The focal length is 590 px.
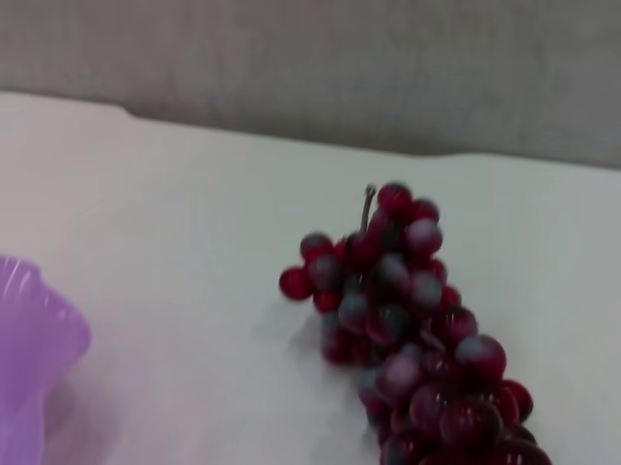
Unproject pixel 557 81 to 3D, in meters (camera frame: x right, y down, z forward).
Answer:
(0.189, -0.120, 0.467)

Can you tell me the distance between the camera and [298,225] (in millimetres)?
431

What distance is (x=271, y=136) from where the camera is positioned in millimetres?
609

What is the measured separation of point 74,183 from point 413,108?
0.303m

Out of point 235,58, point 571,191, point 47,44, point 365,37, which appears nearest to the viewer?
point 571,191

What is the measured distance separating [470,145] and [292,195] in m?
0.171

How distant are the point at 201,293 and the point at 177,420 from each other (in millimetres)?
99

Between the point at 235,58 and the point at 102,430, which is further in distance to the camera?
the point at 235,58

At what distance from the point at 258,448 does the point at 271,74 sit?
1.302 ft

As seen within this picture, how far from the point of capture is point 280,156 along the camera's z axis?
0.538 m

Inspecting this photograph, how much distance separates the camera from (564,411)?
0.905 ft

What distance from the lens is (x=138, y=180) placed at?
1.662 feet

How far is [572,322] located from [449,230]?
4.45 inches

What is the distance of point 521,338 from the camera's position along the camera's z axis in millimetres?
319

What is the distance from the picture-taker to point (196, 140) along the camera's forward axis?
0.578 meters

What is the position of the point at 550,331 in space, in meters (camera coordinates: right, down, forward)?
(0.127, 0.053, 0.322)

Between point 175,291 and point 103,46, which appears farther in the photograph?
point 103,46

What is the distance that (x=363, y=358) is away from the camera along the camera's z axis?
0.288 m

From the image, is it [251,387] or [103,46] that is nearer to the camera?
[251,387]

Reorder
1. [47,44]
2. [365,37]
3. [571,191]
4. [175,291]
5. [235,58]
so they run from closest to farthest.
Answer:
[175,291]
[571,191]
[365,37]
[235,58]
[47,44]

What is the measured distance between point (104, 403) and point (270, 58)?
0.375 m

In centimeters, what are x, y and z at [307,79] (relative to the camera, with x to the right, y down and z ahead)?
(-0.9, -14.6, 55.8)

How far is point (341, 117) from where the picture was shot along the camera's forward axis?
563mm
